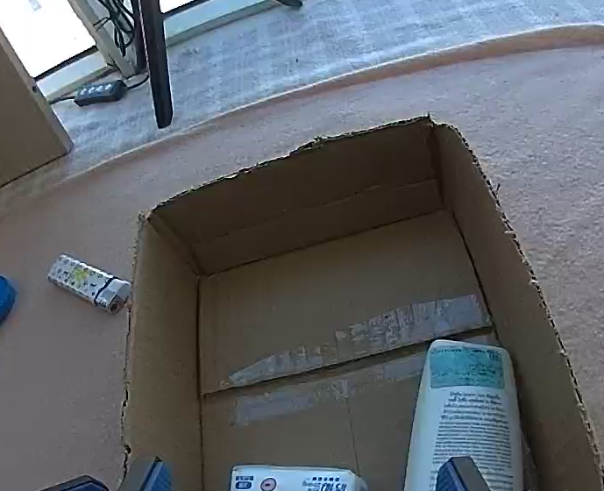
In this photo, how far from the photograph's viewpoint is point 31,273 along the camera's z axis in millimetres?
406

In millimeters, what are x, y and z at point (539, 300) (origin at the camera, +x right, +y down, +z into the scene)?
(88, 18, 187)

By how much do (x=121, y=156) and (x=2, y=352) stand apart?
192 mm

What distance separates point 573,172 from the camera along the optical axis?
29.7cm

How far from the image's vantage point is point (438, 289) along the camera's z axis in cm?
27.1

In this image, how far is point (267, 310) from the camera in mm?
298

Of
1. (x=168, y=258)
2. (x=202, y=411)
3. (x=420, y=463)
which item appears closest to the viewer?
(x=420, y=463)

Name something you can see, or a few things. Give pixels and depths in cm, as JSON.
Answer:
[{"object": "cardboard box", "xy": [580, 421], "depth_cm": 15.8}, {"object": "lotion tube", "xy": [463, 423], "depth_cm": 19.8}]

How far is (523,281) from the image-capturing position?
0.660ft

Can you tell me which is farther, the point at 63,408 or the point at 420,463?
the point at 63,408

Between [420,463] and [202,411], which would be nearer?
[420,463]

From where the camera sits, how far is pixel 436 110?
36.3cm

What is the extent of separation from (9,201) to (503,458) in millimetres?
503

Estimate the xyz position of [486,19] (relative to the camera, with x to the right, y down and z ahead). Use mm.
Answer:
(157, -200, 424)

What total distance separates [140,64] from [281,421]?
1.447 feet

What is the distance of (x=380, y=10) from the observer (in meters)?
0.478

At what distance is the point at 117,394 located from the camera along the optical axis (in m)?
0.304

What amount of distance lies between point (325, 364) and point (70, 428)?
0.548 feet
